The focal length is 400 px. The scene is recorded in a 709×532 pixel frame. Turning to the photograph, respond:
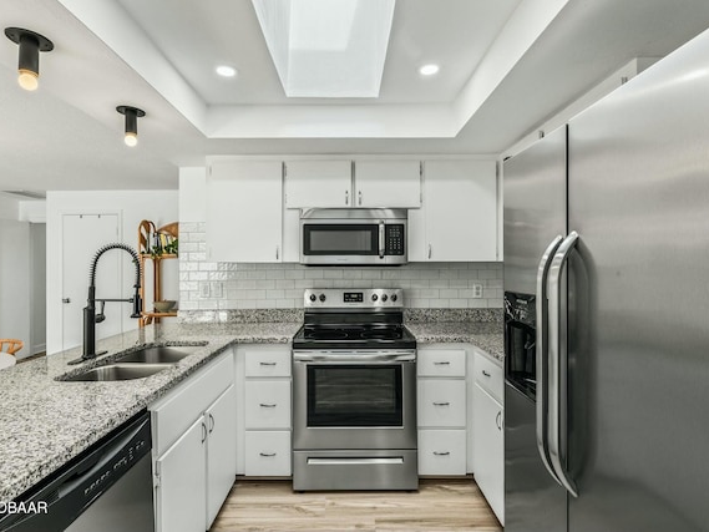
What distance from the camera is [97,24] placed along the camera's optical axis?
4.42ft

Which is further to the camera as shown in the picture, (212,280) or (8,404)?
(212,280)

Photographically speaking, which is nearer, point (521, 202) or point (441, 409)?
point (521, 202)

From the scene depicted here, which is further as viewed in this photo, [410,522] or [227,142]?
[227,142]

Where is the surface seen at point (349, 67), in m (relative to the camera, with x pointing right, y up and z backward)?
(-0.03, 1.11, -2.23)

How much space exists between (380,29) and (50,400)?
198cm

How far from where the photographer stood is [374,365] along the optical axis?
240cm

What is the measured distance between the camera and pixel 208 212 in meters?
2.80

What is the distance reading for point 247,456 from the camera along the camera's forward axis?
242 cm

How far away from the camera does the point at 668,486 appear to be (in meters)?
0.69

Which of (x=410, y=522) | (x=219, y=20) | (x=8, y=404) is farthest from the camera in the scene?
(x=410, y=522)

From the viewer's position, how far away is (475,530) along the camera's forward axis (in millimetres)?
2068

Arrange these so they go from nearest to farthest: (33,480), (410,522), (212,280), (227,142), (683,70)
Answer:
(683,70) → (33,480) → (410,522) → (227,142) → (212,280)

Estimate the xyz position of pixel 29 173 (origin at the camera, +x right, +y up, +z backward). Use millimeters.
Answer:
(-3222, 913, -3868)

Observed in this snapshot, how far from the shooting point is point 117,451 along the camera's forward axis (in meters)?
1.14

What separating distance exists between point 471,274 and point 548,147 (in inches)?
84.7

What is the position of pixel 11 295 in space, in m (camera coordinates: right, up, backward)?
(-4.61, -0.40, -5.25)

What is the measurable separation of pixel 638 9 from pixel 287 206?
2080 millimetres

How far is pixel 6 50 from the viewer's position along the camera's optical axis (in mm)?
1412

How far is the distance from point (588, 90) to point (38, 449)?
2.37 metres

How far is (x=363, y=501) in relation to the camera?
229 centimetres

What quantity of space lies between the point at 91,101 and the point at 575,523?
96.4 inches

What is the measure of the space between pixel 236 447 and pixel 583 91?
2.66 m
